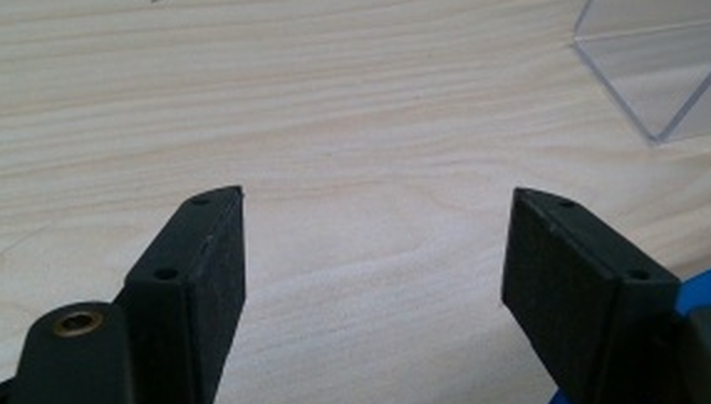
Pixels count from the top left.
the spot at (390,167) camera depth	19.1 centimeters
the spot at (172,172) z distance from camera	17.9 centimeters
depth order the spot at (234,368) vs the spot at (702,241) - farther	the spot at (702,241)
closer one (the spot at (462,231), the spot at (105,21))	the spot at (462,231)
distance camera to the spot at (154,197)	17.3 centimeters
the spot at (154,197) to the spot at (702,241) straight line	18.6 centimeters
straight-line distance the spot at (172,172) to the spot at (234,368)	7.2 centimeters
